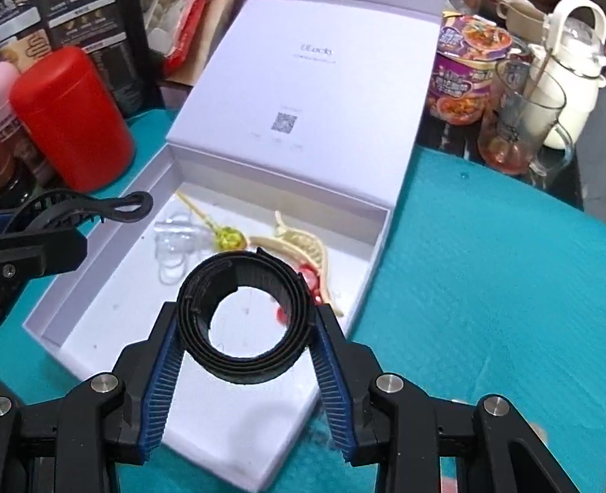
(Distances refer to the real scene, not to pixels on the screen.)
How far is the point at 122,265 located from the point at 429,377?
0.946ft

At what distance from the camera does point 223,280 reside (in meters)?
0.119

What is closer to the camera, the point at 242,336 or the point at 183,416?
the point at 183,416

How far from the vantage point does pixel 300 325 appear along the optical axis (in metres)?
0.105

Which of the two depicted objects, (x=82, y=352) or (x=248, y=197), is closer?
(x=82, y=352)

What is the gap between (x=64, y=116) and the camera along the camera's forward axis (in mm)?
291

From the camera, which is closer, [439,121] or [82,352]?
[82,352]

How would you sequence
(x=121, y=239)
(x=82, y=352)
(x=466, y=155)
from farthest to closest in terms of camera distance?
1. (x=466, y=155)
2. (x=121, y=239)
3. (x=82, y=352)

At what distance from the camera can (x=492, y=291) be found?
293 millimetres

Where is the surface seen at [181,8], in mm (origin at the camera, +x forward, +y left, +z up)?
(359, 139, 287)

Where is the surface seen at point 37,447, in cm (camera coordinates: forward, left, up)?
(5.6, 5.5, -4.6)

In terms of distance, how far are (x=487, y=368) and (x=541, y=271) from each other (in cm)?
10.8

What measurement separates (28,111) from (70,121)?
0.154ft

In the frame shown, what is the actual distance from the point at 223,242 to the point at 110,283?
0.119 meters

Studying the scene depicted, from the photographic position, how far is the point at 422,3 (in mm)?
303

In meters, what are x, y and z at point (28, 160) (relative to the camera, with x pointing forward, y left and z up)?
(0.344, 0.326, 0.099)

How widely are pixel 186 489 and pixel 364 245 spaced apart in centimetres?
25.0

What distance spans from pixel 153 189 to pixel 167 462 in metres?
0.248

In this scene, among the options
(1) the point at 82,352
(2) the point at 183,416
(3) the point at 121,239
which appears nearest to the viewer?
(2) the point at 183,416

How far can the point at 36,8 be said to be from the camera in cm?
26.9

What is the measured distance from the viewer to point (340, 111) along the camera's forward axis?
301mm

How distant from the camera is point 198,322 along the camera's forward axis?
0.105 metres

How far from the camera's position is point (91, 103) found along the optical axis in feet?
1.016
